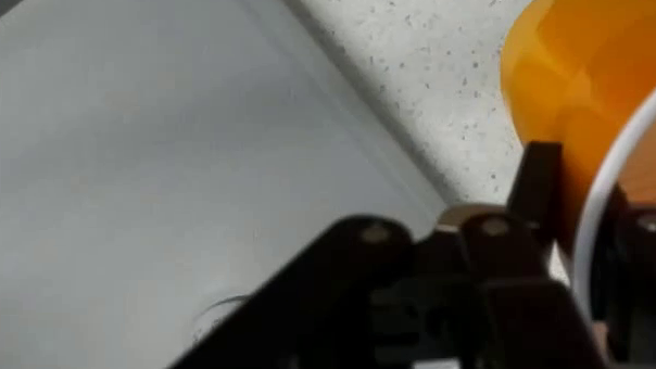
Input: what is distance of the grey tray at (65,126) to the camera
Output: around 14.5in
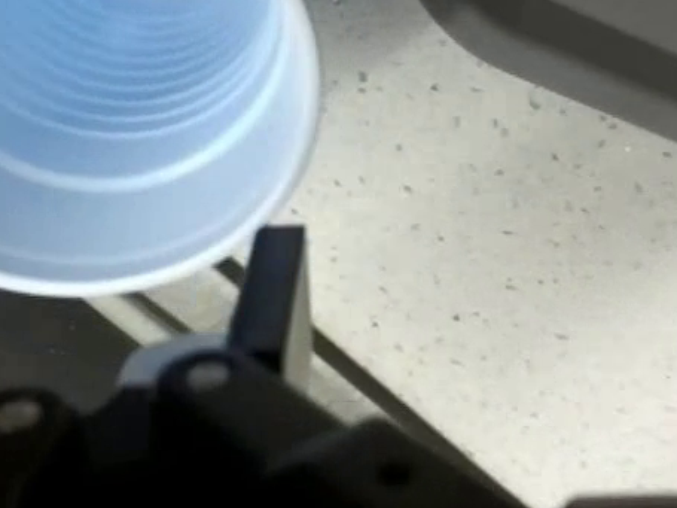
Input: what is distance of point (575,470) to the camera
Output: around 16.2in
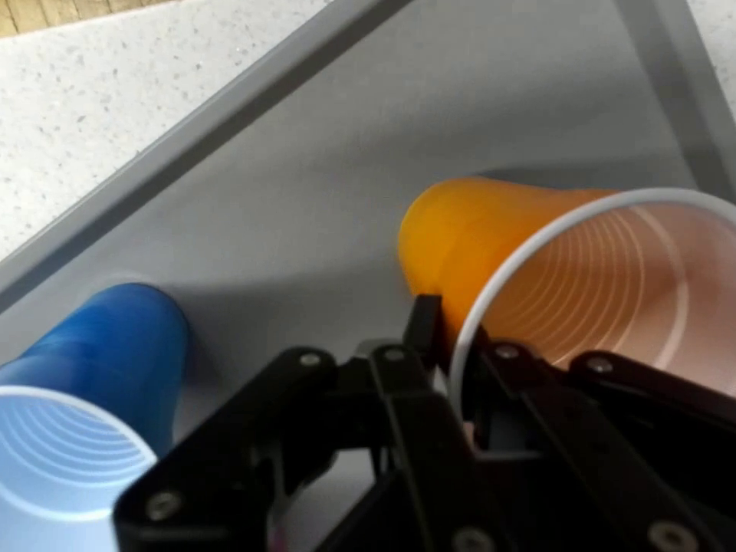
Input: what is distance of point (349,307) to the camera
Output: around 12.1in
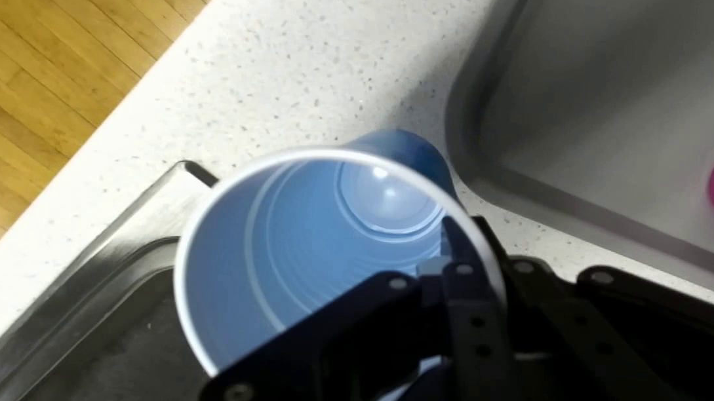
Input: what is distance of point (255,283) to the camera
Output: around 7.2in
